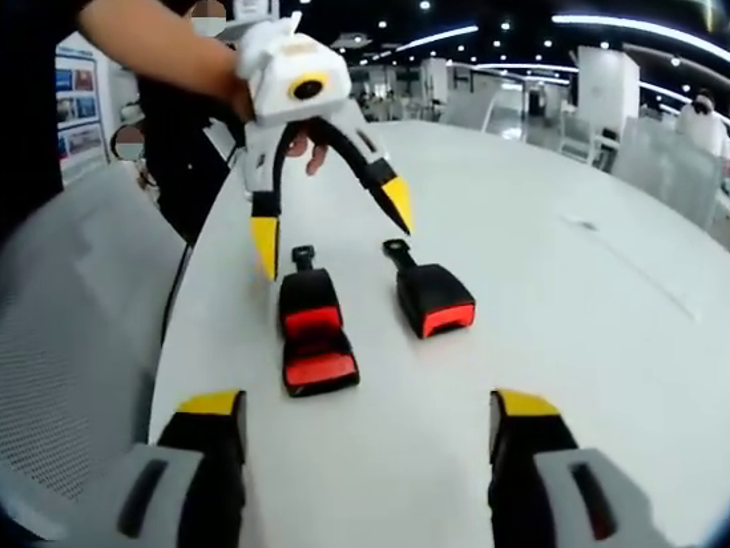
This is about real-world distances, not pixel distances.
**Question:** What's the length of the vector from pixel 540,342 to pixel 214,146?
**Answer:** 1.195 m.

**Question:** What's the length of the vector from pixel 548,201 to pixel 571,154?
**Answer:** 2.618 m.

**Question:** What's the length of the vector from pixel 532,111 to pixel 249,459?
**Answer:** 6.472 m.

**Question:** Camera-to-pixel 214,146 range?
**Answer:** 0.934 m.

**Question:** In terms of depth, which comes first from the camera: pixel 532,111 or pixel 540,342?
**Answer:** Pixel 540,342.

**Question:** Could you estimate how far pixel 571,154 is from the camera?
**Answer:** 2.095 m.

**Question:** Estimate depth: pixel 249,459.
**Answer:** 0.141 m.

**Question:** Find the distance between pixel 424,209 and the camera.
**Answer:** 0.426 m.

